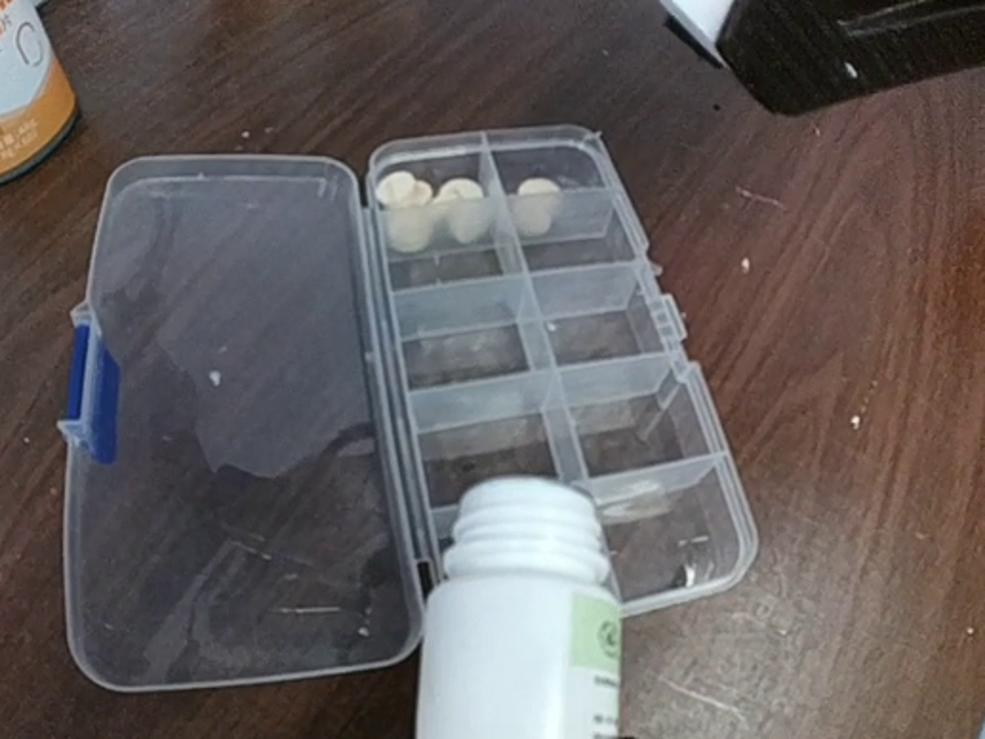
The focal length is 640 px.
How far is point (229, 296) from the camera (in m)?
0.156
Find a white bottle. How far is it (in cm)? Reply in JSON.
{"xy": [521, 642], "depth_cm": 7.9}
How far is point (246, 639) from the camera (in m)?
0.123
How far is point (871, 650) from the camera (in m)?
0.132
